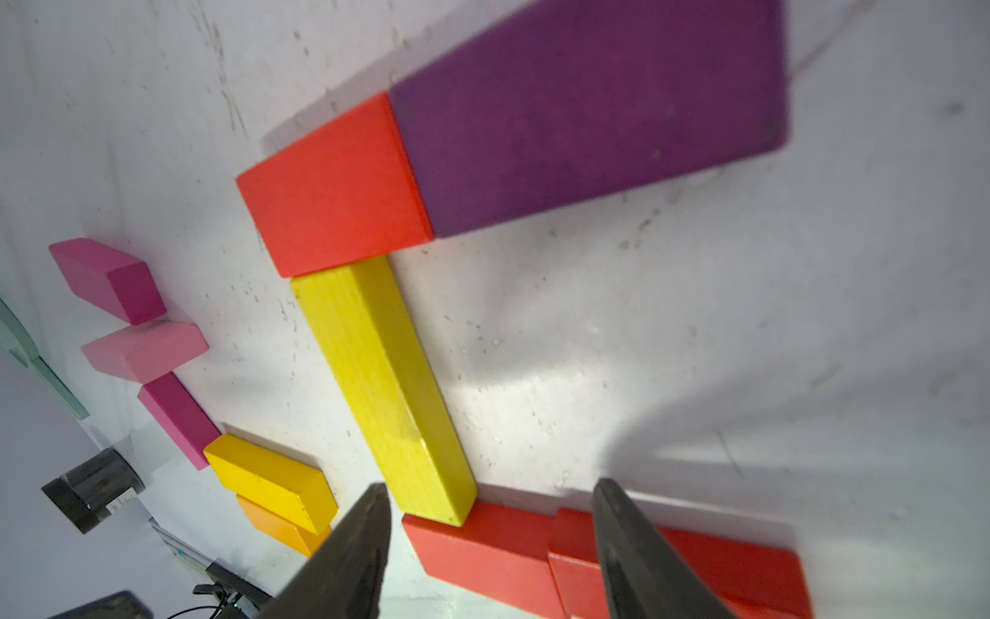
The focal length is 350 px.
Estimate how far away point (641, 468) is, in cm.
9.4
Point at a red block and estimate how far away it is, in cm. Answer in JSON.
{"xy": [486, 555], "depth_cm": 11.7}
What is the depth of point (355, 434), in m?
0.153
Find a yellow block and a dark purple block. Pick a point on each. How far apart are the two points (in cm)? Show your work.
Yellow block: pixel (352, 304), depth ≈ 9.5 cm
Dark purple block: pixel (599, 97), depth ≈ 5.2 cm
Difference in the image plane ≈ 6.1 cm
Depth difference = 9.5 − 5.2 = 4.3 cm
Total distance = √(difference in the image plane² + depth difference²) = √(6.1² + 4.3²) = 7.5 cm
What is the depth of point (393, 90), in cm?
6.6
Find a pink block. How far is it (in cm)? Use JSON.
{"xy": [108, 278], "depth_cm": 16.3}
